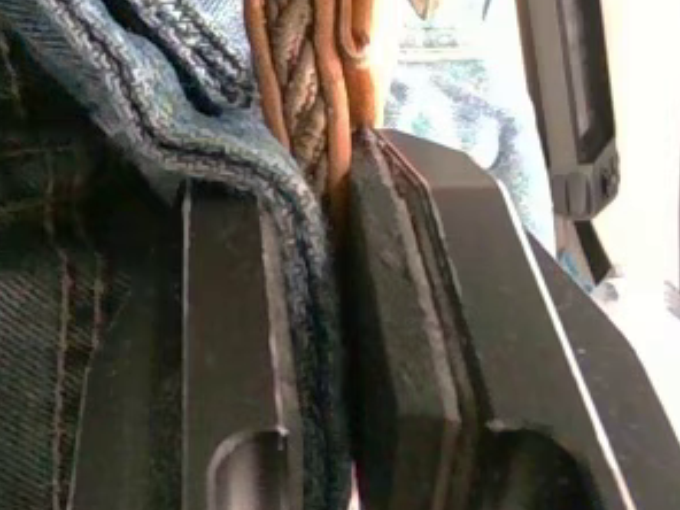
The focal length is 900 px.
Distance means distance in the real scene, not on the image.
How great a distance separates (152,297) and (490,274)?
0.026 metres

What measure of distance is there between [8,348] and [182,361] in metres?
0.036

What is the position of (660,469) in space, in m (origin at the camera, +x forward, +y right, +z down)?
(0.062, 0.020, 0.014)

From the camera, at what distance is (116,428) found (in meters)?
0.062

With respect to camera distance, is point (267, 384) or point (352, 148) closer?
point (267, 384)

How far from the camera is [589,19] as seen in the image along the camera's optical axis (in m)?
0.528

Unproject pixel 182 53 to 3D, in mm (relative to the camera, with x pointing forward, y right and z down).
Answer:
(82, -15, -19)

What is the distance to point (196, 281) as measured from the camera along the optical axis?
6.8cm

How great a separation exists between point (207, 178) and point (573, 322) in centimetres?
3.2

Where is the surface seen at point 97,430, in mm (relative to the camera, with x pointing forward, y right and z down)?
(62, -17, 12)

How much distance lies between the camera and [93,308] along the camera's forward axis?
100 mm

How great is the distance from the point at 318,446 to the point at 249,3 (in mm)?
40

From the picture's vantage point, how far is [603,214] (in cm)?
55.9

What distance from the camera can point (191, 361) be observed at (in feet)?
0.206

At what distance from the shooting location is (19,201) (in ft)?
0.312

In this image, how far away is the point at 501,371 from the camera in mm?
64

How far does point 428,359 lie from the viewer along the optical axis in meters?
0.065

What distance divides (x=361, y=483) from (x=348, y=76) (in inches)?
1.37
